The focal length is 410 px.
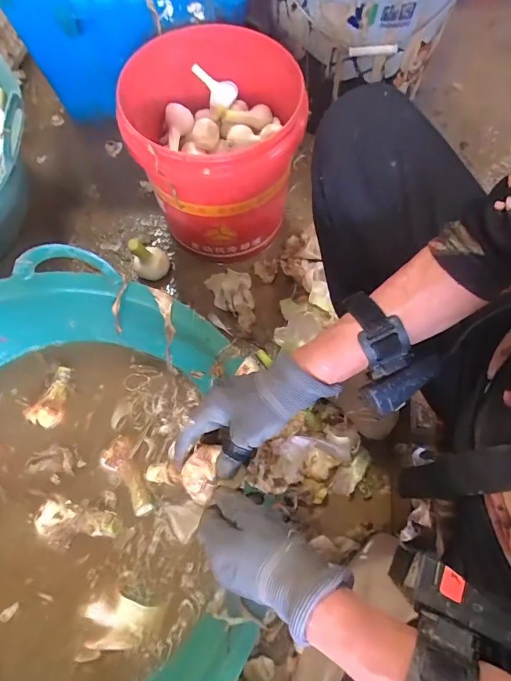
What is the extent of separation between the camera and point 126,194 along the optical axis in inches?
33.77

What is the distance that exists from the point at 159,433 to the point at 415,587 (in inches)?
15.24

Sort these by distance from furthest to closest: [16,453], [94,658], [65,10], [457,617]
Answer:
1. [65,10]
2. [16,453]
3. [94,658]
4. [457,617]

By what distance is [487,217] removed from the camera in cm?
29.3

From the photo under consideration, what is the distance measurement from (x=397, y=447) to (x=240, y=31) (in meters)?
0.66

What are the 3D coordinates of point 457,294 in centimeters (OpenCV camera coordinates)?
(15.6, -3.5, 31.7)

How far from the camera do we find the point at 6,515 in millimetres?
530

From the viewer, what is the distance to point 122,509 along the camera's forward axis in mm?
524

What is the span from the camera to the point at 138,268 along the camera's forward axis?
723mm

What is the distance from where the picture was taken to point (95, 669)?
0.46m

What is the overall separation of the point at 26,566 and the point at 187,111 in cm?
70.8

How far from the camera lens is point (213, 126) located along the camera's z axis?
67.9 centimetres

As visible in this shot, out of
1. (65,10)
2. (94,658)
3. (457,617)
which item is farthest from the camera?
(65,10)

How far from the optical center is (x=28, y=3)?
2.120 ft

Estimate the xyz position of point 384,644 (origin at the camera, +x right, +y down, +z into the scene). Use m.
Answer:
(0.079, 0.186, 0.250)

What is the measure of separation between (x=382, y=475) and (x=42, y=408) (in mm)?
508

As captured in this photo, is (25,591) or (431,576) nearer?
(431,576)

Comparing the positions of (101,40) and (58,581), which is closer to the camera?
(58,581)

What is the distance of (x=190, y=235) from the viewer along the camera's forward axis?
2.320 feet

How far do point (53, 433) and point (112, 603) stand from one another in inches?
9.05

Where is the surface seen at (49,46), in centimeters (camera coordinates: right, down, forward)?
(-35.5, -50.7, 70.8)

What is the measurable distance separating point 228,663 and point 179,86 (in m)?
0.77

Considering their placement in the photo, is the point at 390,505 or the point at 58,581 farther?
the point at 390,505
